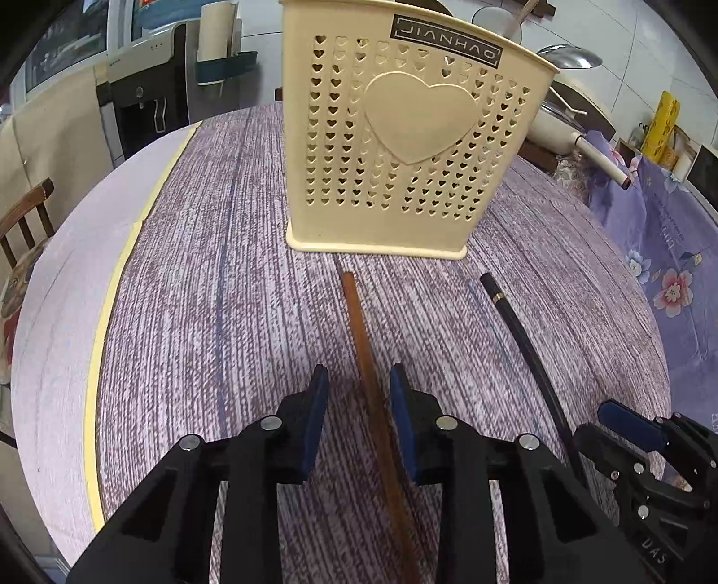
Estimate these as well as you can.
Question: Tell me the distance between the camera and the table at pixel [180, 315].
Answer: 0.138 metres

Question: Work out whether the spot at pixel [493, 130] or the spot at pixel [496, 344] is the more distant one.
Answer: the spot at pixel [496, 344]

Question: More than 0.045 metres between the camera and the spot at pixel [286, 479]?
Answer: yes

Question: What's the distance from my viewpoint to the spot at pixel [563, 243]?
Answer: 0.249 metres

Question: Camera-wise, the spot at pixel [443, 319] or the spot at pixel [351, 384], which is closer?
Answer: the spot at pixel [351, 384]

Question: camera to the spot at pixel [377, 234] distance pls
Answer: 0.177 metres

